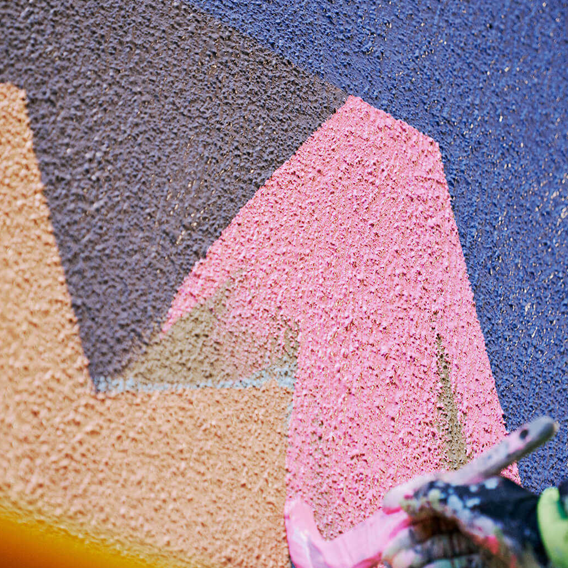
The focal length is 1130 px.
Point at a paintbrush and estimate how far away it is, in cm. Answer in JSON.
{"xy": [391, 518], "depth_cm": 80.6}
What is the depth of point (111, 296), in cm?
80.9
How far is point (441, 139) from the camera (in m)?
1.044
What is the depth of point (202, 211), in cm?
86.5
